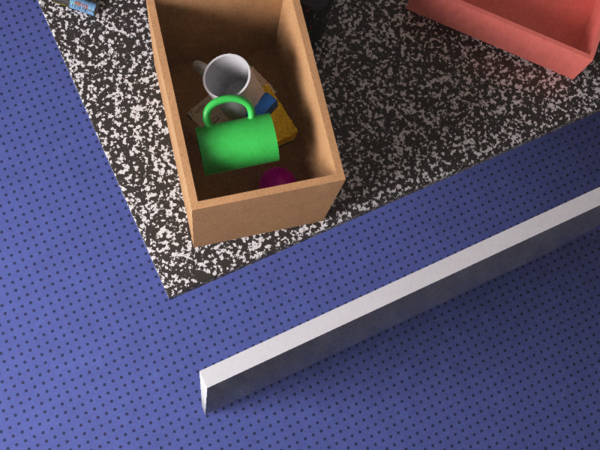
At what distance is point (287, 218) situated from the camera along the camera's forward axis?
4.080ft

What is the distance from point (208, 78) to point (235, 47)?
0.188 meters

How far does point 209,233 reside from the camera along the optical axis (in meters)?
1.219

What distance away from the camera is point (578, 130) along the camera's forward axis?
237.1 cm

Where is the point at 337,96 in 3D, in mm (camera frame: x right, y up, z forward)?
(60, 204, 1368)

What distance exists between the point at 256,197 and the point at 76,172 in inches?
48.13

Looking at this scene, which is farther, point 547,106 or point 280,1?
point 547,106

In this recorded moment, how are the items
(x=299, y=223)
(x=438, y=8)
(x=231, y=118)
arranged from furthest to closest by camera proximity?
(x=438, y=8)
(x=299, y=223)
(x=231, y=118)

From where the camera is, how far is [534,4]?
4.732 ft

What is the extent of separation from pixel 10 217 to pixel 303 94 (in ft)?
3.914

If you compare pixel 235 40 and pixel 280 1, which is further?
pixel 235 40

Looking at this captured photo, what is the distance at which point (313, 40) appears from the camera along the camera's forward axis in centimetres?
136.7

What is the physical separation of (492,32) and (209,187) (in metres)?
0.519

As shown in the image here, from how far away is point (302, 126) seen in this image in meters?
1.268

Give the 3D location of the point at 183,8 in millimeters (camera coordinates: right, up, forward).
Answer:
(-159, 295, 1175)

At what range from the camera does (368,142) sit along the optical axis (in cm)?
135.5

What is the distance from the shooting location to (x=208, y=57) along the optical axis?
134.5cm

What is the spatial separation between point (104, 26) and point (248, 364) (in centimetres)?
67.0

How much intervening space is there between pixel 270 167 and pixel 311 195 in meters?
0.198

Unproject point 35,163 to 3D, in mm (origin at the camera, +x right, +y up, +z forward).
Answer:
(-671, 157, 2185)

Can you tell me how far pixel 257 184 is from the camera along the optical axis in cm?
131.5

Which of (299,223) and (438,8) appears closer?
(299,223)

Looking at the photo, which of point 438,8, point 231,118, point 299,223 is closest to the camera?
point 231,118
